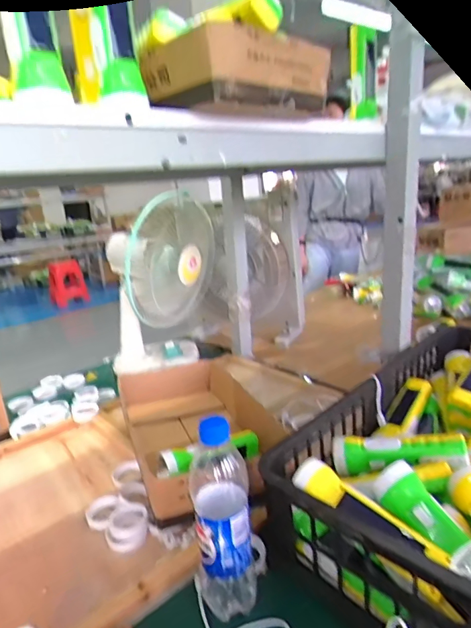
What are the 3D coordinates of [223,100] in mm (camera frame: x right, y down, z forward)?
(-13, -221, 440)

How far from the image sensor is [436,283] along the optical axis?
1510 mm

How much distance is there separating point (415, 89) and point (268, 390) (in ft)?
2.372

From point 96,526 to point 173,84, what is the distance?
588 millimetres

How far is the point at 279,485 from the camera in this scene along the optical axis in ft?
1.588

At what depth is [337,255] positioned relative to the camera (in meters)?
2.606

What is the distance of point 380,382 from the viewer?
2.267 feet

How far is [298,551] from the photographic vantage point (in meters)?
0.518

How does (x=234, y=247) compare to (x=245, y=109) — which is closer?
(x=245, y=109)

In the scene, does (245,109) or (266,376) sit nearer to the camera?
(245,109)

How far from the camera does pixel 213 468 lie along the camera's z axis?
17.07 inches

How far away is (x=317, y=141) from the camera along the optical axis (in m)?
0.589

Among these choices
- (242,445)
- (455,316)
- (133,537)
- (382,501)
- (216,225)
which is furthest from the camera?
(455,316)

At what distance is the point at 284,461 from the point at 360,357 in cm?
68.2

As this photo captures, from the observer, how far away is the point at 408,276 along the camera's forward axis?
76.3 cm

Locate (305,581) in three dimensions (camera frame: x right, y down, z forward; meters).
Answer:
(0.082, 0.313, 0.499)

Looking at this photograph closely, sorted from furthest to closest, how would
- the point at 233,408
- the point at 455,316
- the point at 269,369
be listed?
the point at 455,316 > the point at 269,369 > the point at 233,408

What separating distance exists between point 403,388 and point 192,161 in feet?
1.858

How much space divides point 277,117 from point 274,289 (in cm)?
79.2

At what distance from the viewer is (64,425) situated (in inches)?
34.78

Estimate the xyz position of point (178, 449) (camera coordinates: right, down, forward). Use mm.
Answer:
(-86, 203, 638)

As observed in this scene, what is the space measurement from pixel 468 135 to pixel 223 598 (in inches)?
40.53

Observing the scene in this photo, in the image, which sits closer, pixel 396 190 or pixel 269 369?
pixel 396 190
